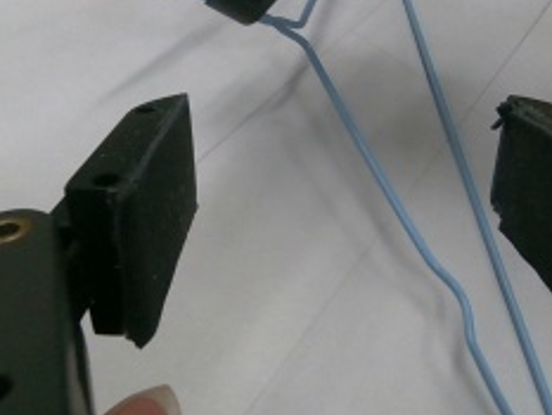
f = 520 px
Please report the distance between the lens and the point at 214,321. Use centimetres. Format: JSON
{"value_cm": 21.7}
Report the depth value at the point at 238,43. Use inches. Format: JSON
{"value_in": 11.9}
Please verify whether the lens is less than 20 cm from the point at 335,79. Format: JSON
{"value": false}
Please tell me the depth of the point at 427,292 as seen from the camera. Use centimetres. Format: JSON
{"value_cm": 23.7}
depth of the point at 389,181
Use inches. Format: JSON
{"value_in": 10.5}
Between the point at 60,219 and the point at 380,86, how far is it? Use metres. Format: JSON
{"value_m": 0.249}
